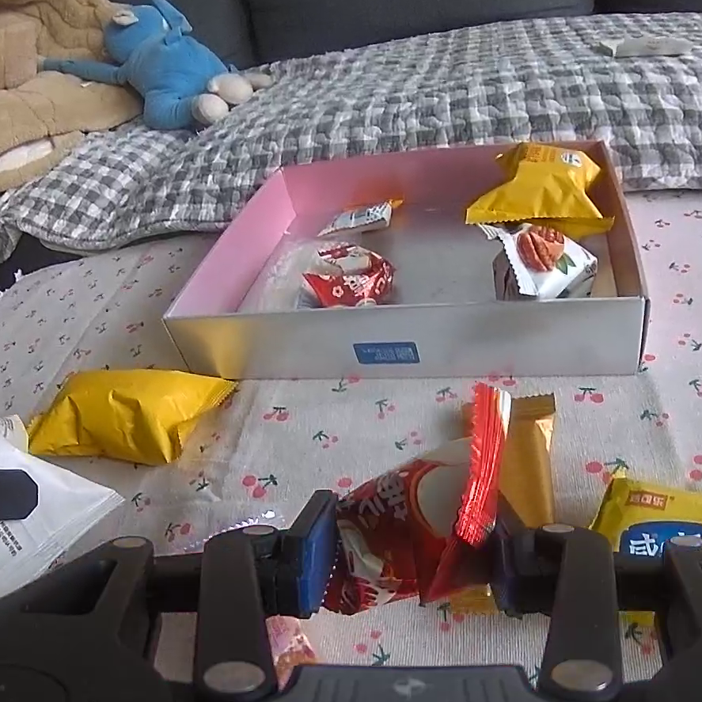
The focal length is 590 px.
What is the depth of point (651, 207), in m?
0.39
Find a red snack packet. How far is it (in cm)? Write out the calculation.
Location: (356, 274)
Edge pixels: (302, 275), (392, 275)
Apparent size = 392 - 302 = 90 px
Real size ≈ 5.0 cm
Depth = focal length × real size / apparent size = 590 × 5.0 / 90 = 32.8 cm
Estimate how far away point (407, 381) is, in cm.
29.6
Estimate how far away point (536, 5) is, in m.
0.76
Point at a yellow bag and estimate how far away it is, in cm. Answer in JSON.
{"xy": [119, 414], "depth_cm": 27.7}
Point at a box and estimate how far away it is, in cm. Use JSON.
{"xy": [444, 324], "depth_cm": 27.2}
